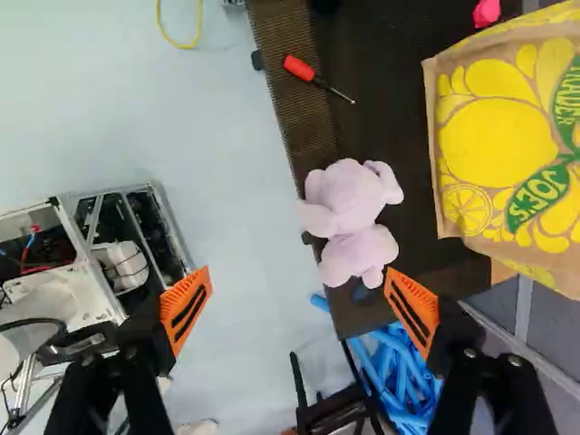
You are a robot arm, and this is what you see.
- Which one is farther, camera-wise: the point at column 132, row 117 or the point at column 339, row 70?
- the point at column 132, row 117
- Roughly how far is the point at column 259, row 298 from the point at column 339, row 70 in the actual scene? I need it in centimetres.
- 113.9 centimetres
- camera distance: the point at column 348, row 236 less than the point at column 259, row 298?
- yes
